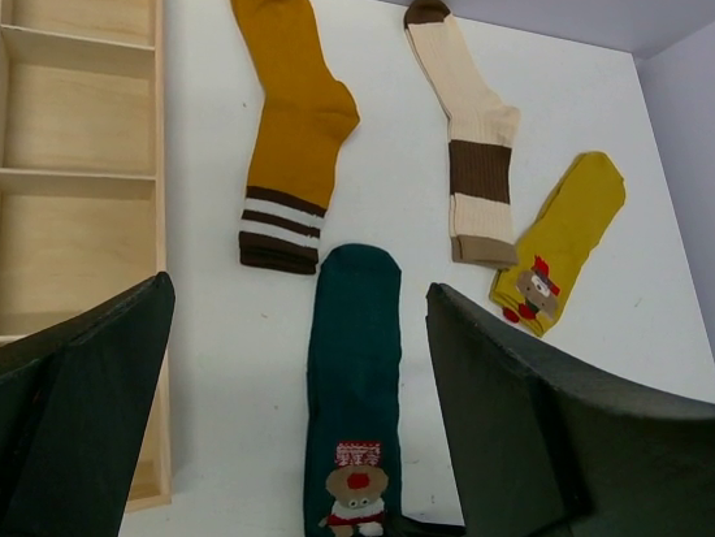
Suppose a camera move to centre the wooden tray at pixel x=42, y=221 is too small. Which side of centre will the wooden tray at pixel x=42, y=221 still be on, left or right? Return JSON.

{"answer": "left"}

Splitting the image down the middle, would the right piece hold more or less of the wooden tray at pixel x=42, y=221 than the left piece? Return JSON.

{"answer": "less"}

